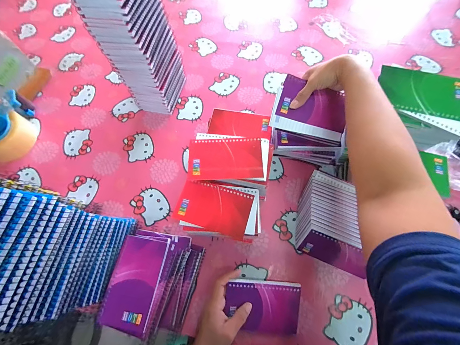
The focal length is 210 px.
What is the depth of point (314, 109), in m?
0.40
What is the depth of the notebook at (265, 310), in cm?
36.9
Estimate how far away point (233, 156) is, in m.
0.38
